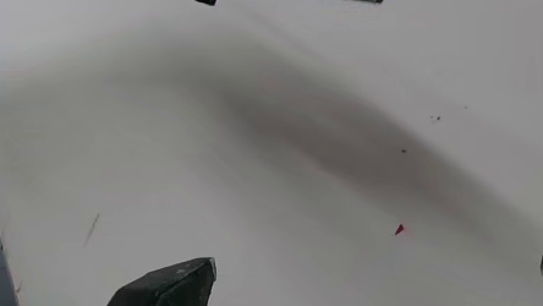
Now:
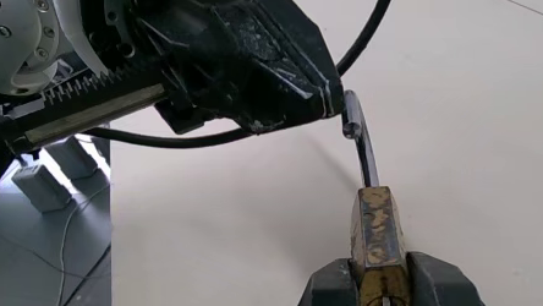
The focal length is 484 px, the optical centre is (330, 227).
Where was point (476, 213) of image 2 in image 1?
[359, 78]
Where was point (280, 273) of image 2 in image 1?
[178, 134]
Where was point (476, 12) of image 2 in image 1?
out of view
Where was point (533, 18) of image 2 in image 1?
out of view
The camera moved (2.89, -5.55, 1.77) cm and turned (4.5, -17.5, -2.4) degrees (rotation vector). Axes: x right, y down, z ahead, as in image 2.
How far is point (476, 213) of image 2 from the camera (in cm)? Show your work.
Same point in image 1: (359, 78)
Lens distortion: small
With the camera's turn undone = (359, 78) rotated by (-4.5, 17.5, 2.4) degrees = (519, 115)
Shift in y = 115 - 213 = -98 px
Pixels from centre = 115 - 227 = -112 px
Depth = (focal length × move down - pixels from centre × move ahead) / shift = (484 × (-5.55) - (-112) × 1.77) / (-98) = (-2686.2 - (-198.24)) / (-98) = -2487.96 / (-98) = 25.4 cm
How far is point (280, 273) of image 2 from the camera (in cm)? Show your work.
Same point in image 1: (178, 134)
Lens distortion: small
With the camera's turn undone = (178, 134) rotated by (-4.5, 17.5, 2.4) degrees = (334, 174)
Shift in y = 174 - 273 = -99 px
Pixels from centre = 174 - 227 = -53 px
Depth = (focal length × move down - pixels from centre × move ahead) / shift = (484 × (-5.55) - (-53) × 1.77) / (-99) = (-2686.2 - (-93.81)) / (-99) = -2592.39 / (-99) = 26.2 cm
